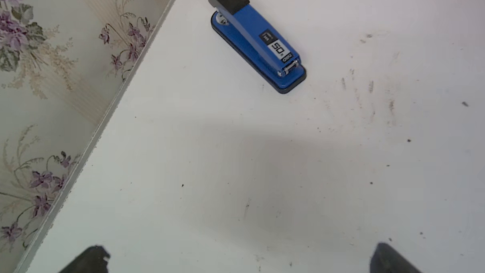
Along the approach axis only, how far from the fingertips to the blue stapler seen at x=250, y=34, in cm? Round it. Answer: 21 cm
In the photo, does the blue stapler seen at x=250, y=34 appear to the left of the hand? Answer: no
